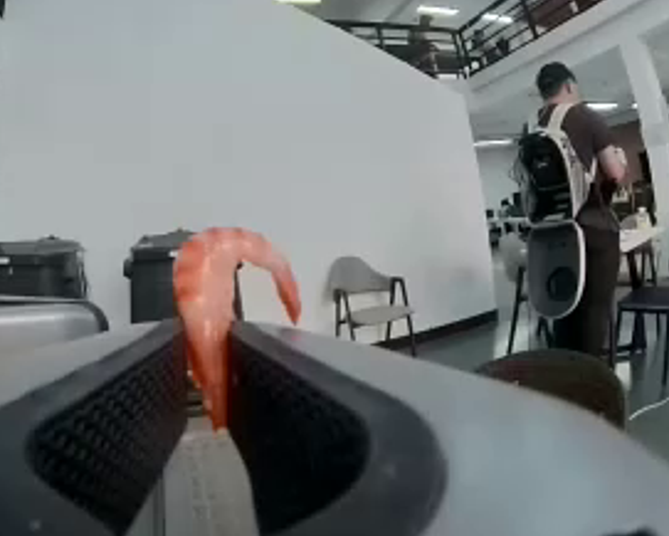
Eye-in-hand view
> What's the depth to pixel (30, 127)? Report lengths in m.
1.7 metres
> How much extra depth does pixel (322, 307) have over pixel (235, 137)? Report lengths in m.
0.4 metres
> what is distance of pixel (472, 35) to the camera
Report lengths in m.
5.0 metres
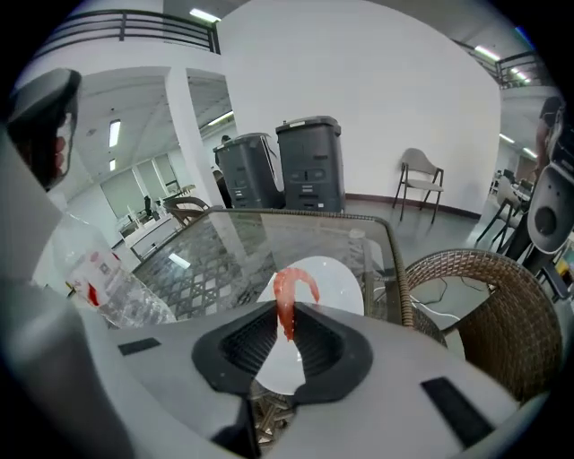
> What's the depth to pixel (205, 177)? Report lengths in m.
1.5 metres
> How much extra depth does pixel (313, 176) have over pixel (234, 305)? Report lengths in m.
0.9 metres
> what is distance of pixel (266, 240) to the camera
Report lengths in m.
0.3 metres
